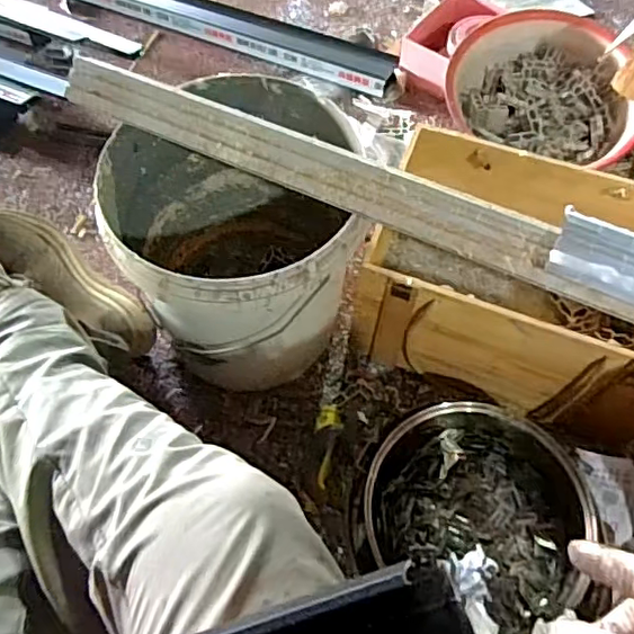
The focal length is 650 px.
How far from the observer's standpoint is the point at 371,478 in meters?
0.761

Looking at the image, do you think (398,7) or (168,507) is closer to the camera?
(168,507)

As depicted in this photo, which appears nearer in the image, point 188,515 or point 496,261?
point 188,515

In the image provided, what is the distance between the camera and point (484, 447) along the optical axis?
82.2 centimetres

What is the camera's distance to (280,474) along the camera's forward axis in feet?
2.785

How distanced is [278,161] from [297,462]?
39.7cm

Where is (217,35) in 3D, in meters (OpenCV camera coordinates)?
(-0.203, -0.575, 1.256)

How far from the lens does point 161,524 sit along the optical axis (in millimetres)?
457

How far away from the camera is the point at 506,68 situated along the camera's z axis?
1041 millimetres

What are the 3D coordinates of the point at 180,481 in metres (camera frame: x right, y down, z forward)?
(-0.098, 0.116, 0.481)

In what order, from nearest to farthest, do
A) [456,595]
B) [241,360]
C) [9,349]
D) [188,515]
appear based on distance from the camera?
[456,595]
[188,515]
[9,349]
[241,360]

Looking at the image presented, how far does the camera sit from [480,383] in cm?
87.2

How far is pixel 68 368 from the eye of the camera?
25.97 inches

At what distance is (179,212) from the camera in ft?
2.919

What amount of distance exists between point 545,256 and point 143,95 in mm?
448

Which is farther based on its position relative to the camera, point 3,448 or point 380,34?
point 380,34

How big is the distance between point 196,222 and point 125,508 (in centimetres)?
52.1

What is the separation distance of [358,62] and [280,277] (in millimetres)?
744

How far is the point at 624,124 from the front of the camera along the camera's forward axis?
3.285 feet

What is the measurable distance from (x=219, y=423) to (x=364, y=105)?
63.4 cm

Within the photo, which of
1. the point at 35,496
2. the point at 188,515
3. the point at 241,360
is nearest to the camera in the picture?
the point at 188,515

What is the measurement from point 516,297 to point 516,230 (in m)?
0.397

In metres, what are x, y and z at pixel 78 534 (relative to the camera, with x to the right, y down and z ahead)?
(-0.184, 0.165, 0.519)
